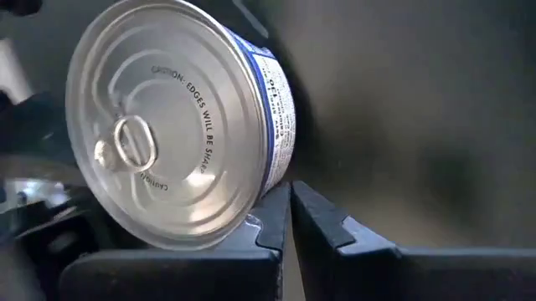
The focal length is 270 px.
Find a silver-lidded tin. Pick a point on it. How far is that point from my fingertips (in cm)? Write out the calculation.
Where the fingertips would meet: pixel (293, 197), depth ≈ 10.9 cm
Silver-lidded tin: pixel (181, 121), depth ≈ 10.2 cm
Forward = object depth − fingertip depth = 10.2 − 10.9 = -0.7 cm
Right of the fingertips ≈ -4.3 cm
Down from the fingertips ≈ -2.9 cm
Distance = √(forward² + right² + down²) = √((-0.7)² + (-4.3)² + (-2.9)²) = 5.2 cm
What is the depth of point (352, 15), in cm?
13.3
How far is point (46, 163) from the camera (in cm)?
11.0
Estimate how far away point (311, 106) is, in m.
0.143
